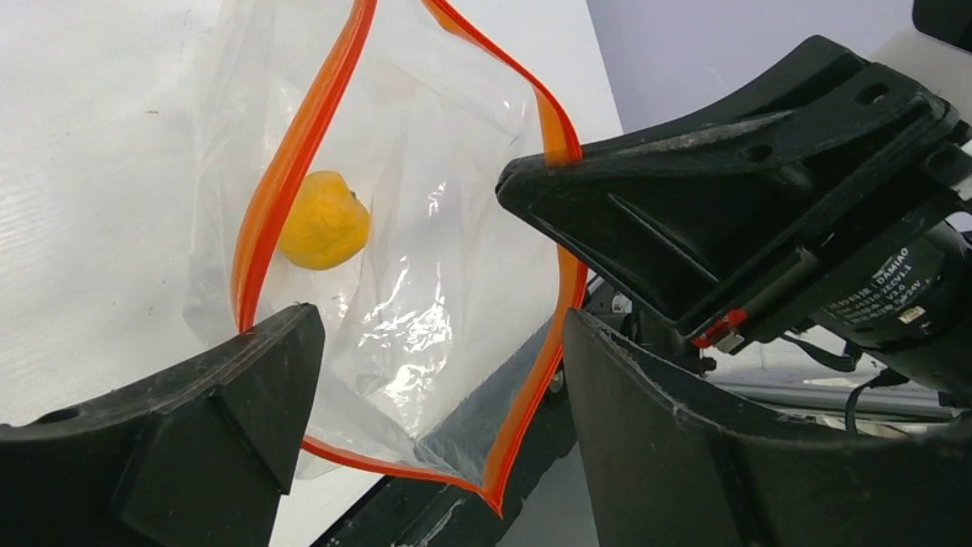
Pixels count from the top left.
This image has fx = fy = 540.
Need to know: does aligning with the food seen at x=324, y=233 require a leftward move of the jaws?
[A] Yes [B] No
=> [A] Yes
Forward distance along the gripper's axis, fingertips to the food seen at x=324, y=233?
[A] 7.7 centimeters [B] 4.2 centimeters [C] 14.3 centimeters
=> [C] 14.3 centimeters
